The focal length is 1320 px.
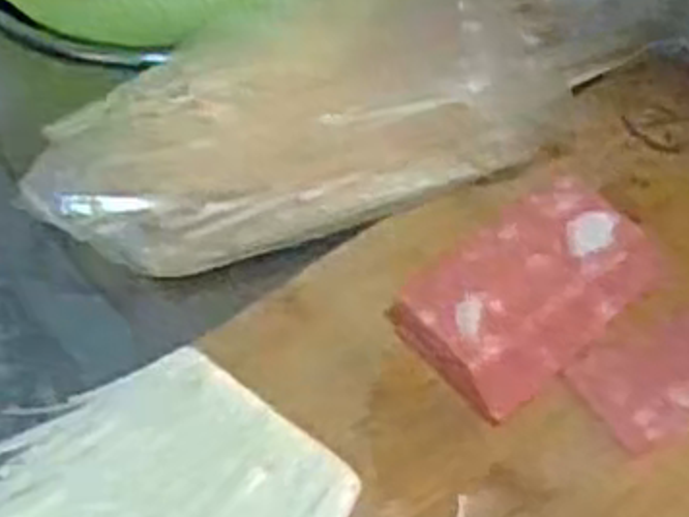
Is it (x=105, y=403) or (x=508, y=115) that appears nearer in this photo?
(x=105, y=403)

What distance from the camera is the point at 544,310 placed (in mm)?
457

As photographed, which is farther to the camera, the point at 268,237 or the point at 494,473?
the point at 268,237

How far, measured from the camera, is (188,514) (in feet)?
1.403

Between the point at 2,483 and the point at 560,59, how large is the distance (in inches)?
10.20

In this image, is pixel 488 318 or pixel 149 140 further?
pixel 149 140

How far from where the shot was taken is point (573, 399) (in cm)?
45.7

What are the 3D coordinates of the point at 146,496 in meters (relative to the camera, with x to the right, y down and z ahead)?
(-0.062, 0.076, 0.434)

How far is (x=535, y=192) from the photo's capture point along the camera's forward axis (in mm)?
472

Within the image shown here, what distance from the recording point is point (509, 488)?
449 millimetres

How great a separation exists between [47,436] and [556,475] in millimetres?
169

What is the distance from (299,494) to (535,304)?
0.106 meters

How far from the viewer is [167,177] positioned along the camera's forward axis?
50.7 centimetres

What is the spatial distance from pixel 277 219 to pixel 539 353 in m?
0.118

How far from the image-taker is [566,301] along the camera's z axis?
1.502ft

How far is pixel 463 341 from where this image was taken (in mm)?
455

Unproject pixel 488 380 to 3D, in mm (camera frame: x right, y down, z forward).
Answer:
(50, 42, 454)

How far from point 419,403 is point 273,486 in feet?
0.239

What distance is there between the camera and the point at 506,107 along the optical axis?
1.672ft

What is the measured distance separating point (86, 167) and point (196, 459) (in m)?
0.129

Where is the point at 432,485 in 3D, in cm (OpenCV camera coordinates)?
(3.1, 7.9, 45.8)
